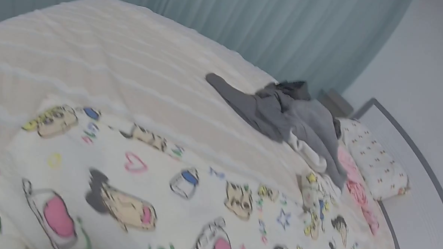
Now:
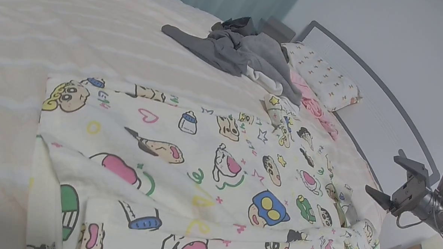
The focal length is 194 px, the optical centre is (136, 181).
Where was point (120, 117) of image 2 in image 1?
[98, 156]
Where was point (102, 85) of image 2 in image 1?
[96, 117]
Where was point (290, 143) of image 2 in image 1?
[319, 233]
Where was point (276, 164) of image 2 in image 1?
out of view
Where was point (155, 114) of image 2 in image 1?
[144, 163]
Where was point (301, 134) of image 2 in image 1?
[335, 224]
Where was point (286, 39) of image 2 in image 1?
[343, 114]
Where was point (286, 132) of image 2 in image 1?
[316, 218]
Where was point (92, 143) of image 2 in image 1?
[46, 176]
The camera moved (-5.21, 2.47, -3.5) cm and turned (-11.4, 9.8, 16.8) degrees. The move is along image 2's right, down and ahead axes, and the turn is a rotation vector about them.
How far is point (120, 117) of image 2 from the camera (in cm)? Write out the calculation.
Match in image 1: (98, 156)
Lens distortion: small
With the camera's turn undone = (98, 156) rotated by (11.4, -9.8, -16.8) degrees = (48, 132)
Disparity in x = 48 - 120 = -72 px
Pixels from centre = 48 - 136 = -88 px
Depth = (focal length * move right - pixels from centre * move ahead) / disparity = (194 * (-5.21) - (-88) * (-3.5)) / (-72) = (-1010.74 - 308) / (-72) = -1318.74 / (-72) = 18.3 cm
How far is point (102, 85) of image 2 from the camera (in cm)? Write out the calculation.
Match in image 1: (96, 117)
Lens distortion: too large to triangulate
Estimated depth ~ 19.5 cm
